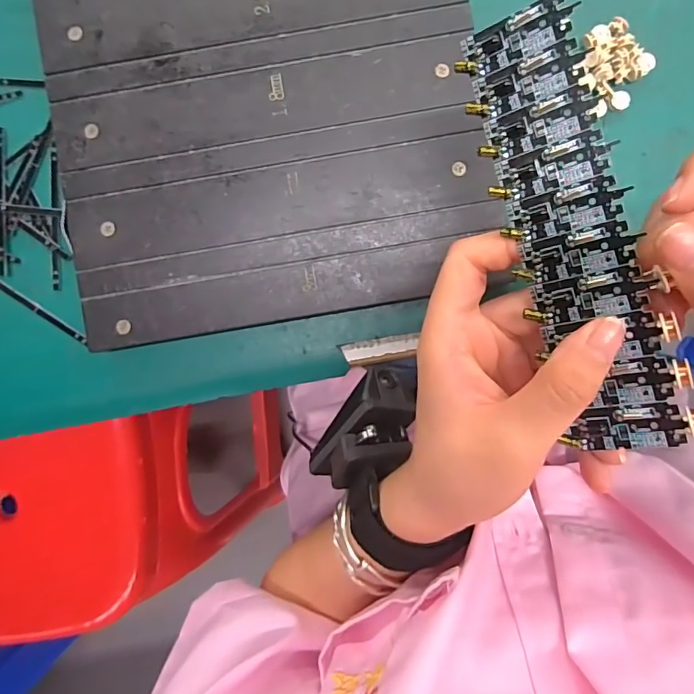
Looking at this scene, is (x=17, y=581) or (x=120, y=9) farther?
(x=17, y=581)

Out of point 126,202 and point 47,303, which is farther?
point 47,303

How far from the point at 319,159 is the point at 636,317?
169 mm

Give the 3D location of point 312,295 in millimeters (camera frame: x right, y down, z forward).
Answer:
(-17, -30, 245)

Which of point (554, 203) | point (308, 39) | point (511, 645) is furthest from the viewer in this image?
point (308, 39)

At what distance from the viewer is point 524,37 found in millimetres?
142

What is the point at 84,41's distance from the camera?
0.24 m

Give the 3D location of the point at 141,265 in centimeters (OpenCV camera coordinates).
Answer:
(-10.7, -4.6, 25.3)

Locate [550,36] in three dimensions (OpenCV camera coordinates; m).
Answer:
(0.069, -0.106, 0.138)

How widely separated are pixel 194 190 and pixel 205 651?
0.794 ft

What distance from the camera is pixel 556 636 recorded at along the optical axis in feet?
0.67

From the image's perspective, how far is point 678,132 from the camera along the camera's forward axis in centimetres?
22.5

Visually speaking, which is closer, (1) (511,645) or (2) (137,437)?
(1) (511,645)

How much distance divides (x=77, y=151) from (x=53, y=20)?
0.234 feet

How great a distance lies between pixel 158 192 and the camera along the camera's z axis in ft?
0.80

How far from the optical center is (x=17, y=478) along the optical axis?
0.58 meters

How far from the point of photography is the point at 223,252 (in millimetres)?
248

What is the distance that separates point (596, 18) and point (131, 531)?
61.9 centimetres

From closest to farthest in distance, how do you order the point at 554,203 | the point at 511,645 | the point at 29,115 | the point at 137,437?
the point at 554,203 < the point at 511,645 < the point at 29,115 < the point at 137,437

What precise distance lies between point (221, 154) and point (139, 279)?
7.9 centimetres

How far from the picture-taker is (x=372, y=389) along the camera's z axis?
0.24 meters

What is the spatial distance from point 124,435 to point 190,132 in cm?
40.8

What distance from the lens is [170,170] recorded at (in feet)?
0.80
